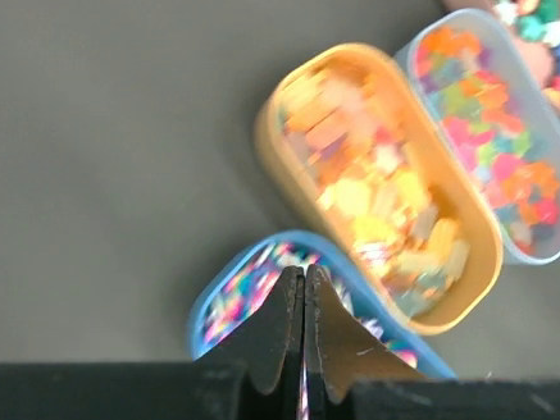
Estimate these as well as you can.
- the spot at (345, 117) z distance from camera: 13.0 inches
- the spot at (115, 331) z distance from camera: 11.4 inches
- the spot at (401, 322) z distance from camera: 12.0 inches
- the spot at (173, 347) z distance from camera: 11.7 inches
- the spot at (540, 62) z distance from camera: 16.7 inches
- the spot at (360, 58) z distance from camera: 12.8 inches
